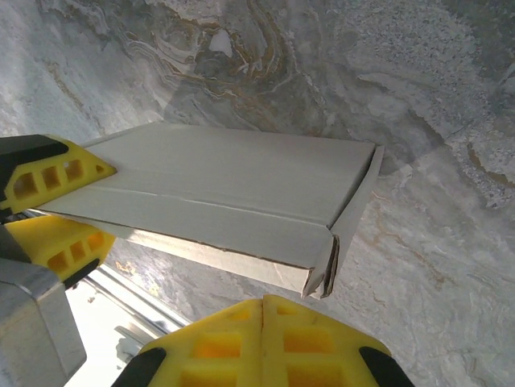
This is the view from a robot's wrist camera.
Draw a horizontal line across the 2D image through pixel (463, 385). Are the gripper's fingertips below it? no
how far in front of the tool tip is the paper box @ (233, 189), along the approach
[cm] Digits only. 7
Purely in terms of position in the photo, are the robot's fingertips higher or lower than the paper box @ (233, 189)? lower
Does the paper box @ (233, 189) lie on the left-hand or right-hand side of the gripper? left
